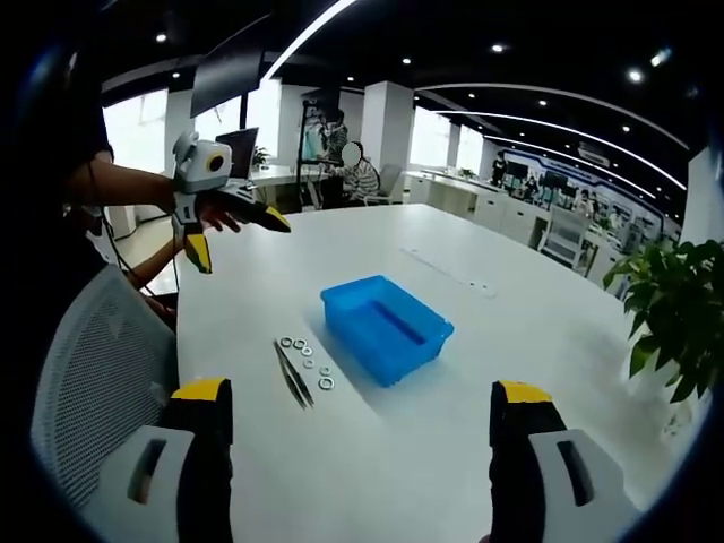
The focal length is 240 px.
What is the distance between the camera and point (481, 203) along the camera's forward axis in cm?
242.6

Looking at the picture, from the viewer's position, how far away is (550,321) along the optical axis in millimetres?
407

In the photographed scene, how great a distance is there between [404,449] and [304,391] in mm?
133

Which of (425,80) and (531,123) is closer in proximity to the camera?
(425,80)

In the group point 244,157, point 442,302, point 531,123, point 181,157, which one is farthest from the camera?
point 531,123

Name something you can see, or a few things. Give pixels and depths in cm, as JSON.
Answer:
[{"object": "container", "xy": [385, 338], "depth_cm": 34.9}, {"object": "tweezers", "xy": [292, 373], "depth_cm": 27.7}]

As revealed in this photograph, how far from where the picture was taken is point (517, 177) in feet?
12.935

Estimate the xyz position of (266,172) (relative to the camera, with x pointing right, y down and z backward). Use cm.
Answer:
(-114.3, -123.1, -247.9)

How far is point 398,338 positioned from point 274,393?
0.195 metres

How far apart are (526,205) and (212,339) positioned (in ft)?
9.025

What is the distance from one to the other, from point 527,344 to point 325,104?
208.7cm

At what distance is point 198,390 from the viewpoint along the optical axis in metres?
0.077

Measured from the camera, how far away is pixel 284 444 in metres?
0.192

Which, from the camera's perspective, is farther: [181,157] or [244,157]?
[244,157]

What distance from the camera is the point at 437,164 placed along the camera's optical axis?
17.042 feet

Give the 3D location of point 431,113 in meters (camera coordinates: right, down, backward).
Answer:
(1.610, -3.833, -4.518)

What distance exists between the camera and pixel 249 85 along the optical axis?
619mm

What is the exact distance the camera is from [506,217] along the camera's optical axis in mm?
2209
